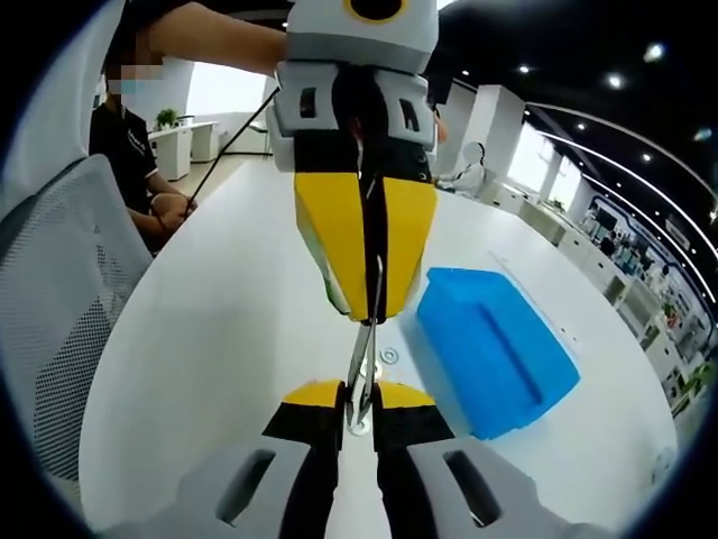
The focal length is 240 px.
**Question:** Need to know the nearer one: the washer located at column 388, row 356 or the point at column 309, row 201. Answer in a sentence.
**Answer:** Of the washer located at column 388, row 356 and the point at column 309, row 201, the shallower in depth is the point at column 309, row 201.

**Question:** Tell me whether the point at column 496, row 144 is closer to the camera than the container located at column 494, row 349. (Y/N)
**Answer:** N

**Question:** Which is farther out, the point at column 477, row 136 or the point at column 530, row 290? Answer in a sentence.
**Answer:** Of the point at column 477, row 136 and the point at column 530, row 290, the more distant from the viewpoint is the point at column 477, row 136.

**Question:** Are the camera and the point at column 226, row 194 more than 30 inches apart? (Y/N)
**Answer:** N

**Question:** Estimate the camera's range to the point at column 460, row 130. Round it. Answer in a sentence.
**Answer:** From the viewpoint of this photo, the point at column 460, row 130 is 145 inches away.

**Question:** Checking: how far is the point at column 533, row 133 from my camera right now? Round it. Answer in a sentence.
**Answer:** The camera is separated from the point at column 533, row 133 by 131 inches.

